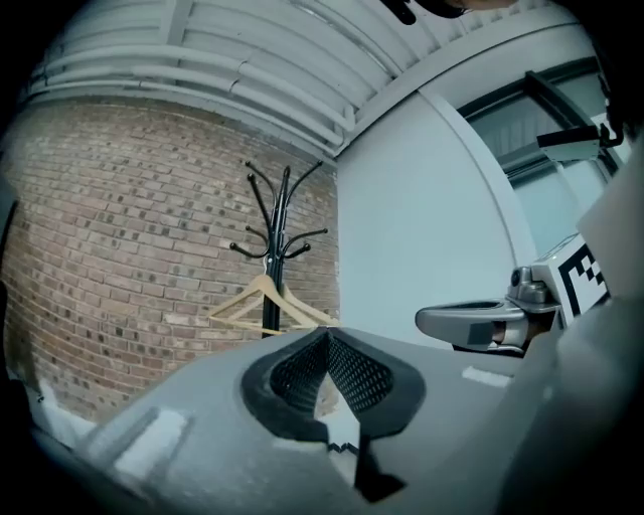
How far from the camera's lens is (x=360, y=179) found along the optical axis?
111.4 cm

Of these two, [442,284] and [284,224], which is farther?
[442,284]

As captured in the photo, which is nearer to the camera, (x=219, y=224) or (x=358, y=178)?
(x=219, y=224)

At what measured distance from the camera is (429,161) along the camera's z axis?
693mm

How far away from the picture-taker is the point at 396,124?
0.89 meters

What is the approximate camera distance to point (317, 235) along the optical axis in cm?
107.8

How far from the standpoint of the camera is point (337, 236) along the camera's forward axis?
3.944 feet

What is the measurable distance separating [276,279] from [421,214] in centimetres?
77.2

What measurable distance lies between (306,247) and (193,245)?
62.7cm

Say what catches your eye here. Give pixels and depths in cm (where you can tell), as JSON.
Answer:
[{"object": "rack", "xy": [273, 252], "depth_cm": 44.2}, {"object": "hanger", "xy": [252, 301]}]

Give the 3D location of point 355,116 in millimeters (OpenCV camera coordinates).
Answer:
(281, -1276, 1076)

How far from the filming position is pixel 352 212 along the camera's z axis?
1131mm

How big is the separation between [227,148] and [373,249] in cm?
117.0

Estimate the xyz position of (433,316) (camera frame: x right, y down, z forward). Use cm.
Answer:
(9.9, 5.5, 11.6)

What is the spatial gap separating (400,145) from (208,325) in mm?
1565

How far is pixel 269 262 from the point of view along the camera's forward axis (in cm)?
43.6

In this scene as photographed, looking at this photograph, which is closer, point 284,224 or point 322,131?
point 284,224

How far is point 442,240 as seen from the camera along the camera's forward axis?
618 mm
